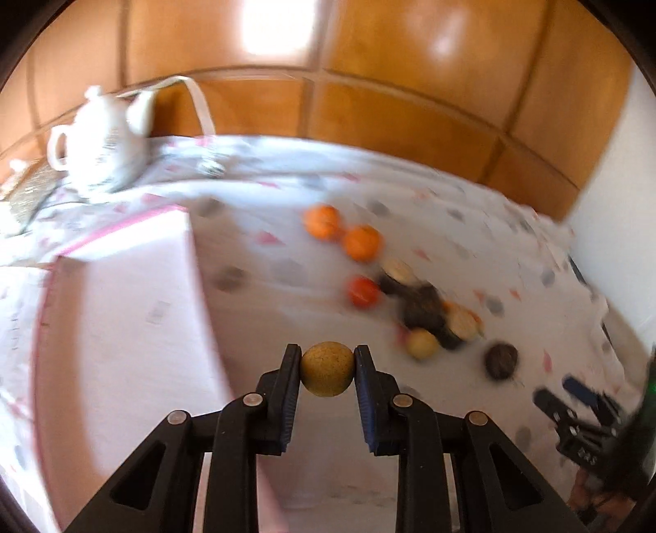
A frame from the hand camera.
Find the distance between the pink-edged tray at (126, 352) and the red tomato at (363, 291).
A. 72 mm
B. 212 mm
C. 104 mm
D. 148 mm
B.
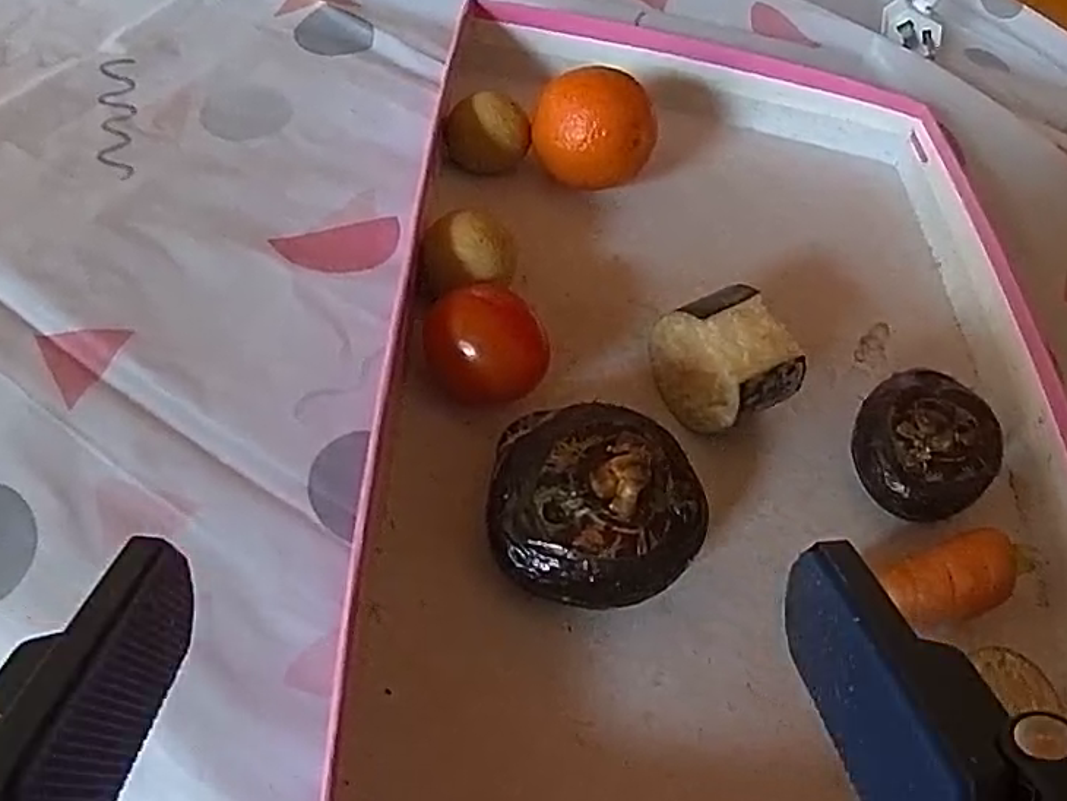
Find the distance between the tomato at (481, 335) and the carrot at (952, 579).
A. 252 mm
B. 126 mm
B.
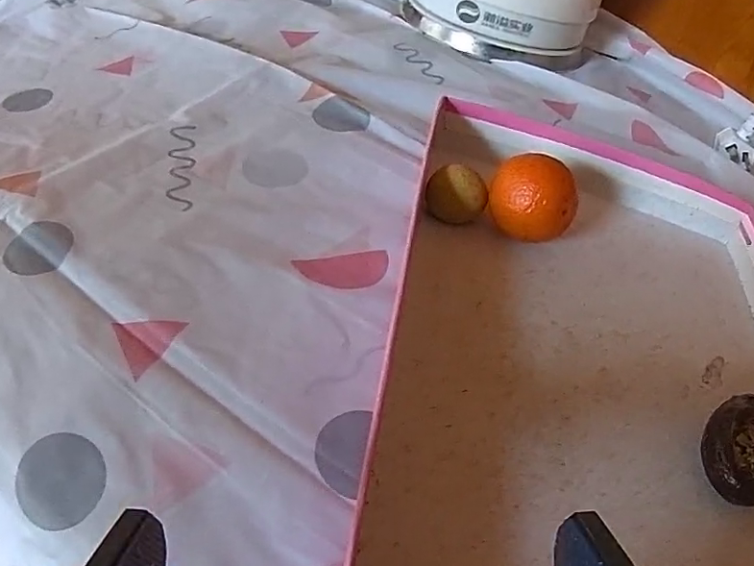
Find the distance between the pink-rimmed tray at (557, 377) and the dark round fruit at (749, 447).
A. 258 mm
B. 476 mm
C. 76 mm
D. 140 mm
C.
